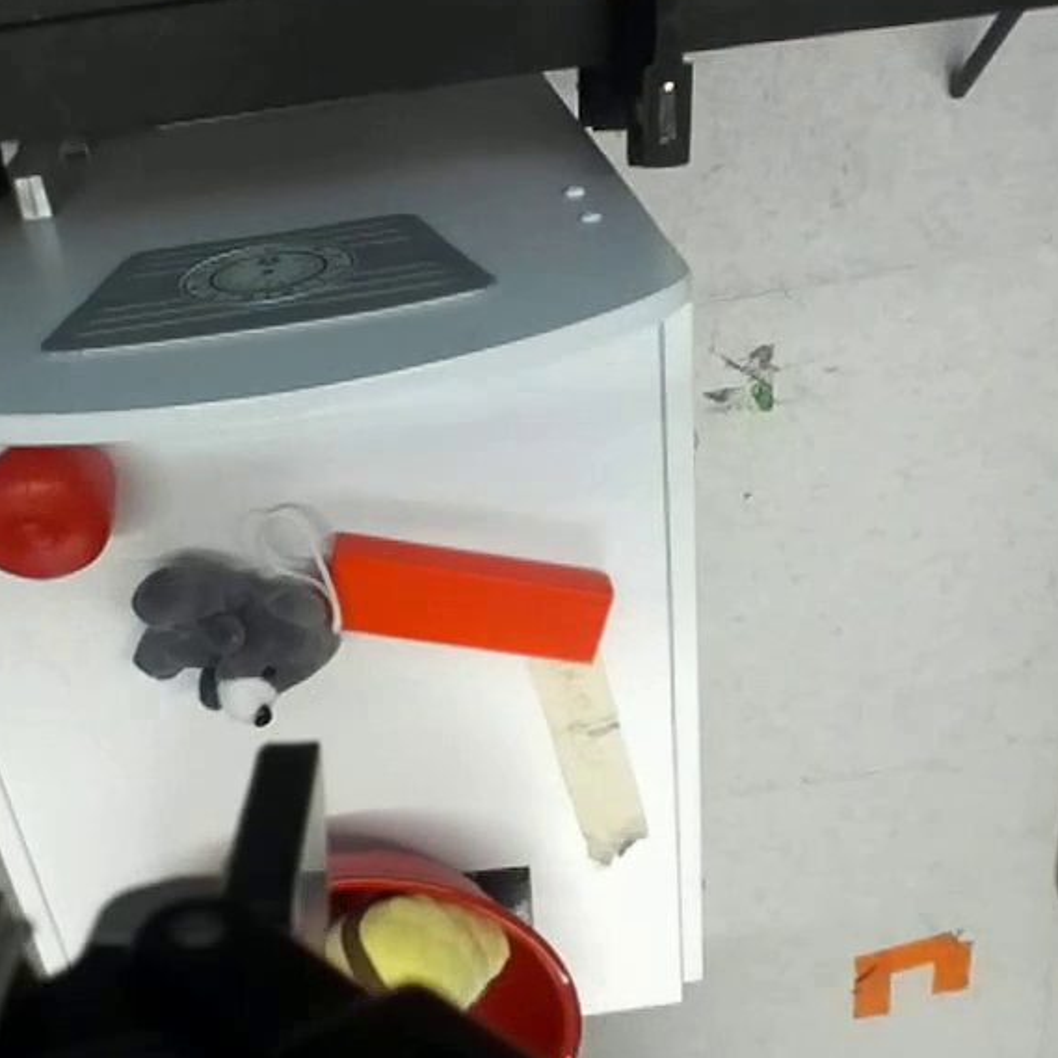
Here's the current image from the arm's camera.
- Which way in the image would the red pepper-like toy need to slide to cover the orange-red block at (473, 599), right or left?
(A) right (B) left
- (A)
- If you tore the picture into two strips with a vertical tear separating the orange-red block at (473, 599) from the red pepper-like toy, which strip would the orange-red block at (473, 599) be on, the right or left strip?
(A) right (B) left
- (A)
